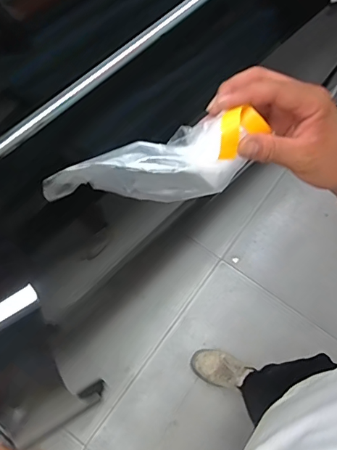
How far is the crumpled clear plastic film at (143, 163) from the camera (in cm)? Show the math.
Opposite edges: (48, 200), (269, 126)
True size ≈ 19.8 cm
Apparent size = sqrt((269 - 48)^2 + (200 - 126)^2) = 233 px
Focal length ≈ 430 px
Distance = focal length * true size / apparent size = 430 * 19.8 / 233 = 36.5 cm
